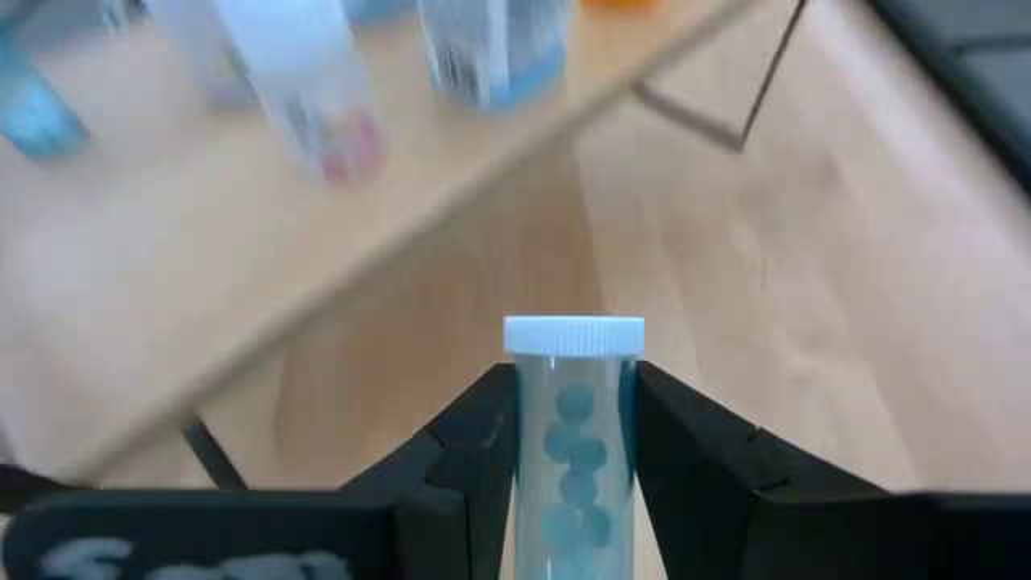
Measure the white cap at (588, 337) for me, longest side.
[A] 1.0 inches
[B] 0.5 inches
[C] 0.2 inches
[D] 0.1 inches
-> A
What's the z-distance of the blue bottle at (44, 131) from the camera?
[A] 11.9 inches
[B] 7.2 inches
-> B
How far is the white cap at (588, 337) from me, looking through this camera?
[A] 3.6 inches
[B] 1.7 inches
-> A
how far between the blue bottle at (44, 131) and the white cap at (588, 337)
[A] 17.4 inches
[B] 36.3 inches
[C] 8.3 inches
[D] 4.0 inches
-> C
